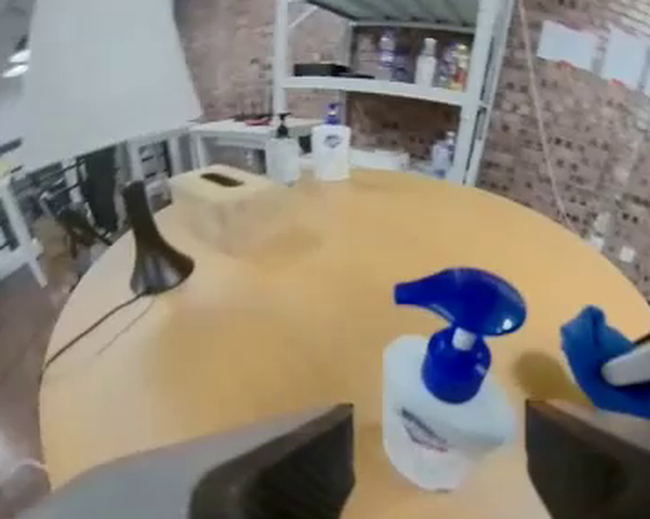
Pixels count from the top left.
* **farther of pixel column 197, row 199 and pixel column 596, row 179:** pixel column 596, row 179
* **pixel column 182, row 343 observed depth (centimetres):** 29.6
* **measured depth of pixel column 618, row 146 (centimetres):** 84.4
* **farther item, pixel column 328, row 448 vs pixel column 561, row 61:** pixel column 561, row 61
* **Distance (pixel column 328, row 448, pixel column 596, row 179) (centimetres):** 179.6
